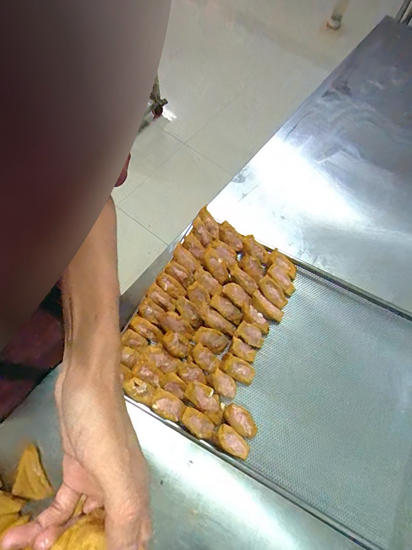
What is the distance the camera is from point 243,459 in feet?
1.663

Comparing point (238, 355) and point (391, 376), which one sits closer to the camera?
point (238, 355)

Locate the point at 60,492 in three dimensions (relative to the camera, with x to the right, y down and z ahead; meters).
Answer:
(-0.112, 0.167, 0.223)

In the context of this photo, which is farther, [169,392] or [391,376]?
[391,376]

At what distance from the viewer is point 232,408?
0.506m

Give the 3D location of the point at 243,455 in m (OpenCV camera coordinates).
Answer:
(0.066, 0.314, 0.507)

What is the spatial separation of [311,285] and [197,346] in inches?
11.72

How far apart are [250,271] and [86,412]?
0.479 metres

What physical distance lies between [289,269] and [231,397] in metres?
0.294

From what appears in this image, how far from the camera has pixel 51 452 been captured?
56.8 cm

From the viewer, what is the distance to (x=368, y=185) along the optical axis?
86.7 cm

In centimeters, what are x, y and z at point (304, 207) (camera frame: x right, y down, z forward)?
(36.9, -25.5, 109.3)

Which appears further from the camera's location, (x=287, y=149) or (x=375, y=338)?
(x=287, y=149)

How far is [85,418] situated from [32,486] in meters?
0.444

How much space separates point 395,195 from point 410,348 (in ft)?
1.540

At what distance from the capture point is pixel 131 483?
0.178 m

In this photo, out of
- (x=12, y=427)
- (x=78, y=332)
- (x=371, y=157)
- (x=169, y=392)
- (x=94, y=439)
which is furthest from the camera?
(x=371, y=157)

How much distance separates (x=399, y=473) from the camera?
545 mm

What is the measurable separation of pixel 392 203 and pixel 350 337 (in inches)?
19.15

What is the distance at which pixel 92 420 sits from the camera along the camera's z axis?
18.9 centimetres

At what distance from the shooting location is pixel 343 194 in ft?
3.091

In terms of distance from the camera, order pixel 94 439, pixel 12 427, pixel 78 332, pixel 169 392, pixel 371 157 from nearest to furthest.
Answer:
pixel 94 439, pixel 78 332, pixel 169 392, pixel 12 427, pixel 371 157

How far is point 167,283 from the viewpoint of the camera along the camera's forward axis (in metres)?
0.590
